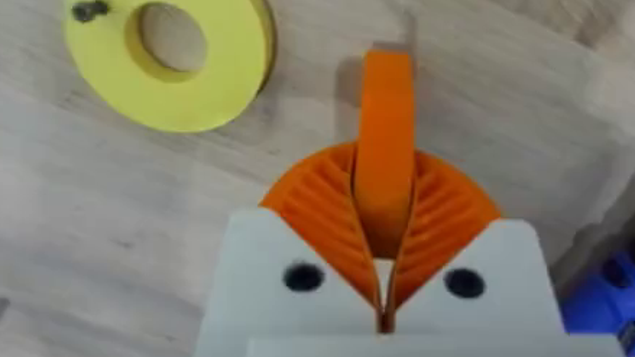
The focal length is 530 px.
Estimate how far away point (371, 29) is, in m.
0.241
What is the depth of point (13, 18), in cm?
24.7
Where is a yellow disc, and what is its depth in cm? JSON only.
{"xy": [169, 31], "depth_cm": 24.4}
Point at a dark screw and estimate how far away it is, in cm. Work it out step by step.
Location: (88, 10)
Opposite edges: (73, 14), (109, 5)
Size in the image = √((109 - 73)² + (14 - 5)²) = 37 px
Actual size ≈ 1.5 cm
Depth = focal length · actual size / size in the image = 530 · 1.5 / 37 = 21.5 cm
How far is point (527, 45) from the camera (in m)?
0.242
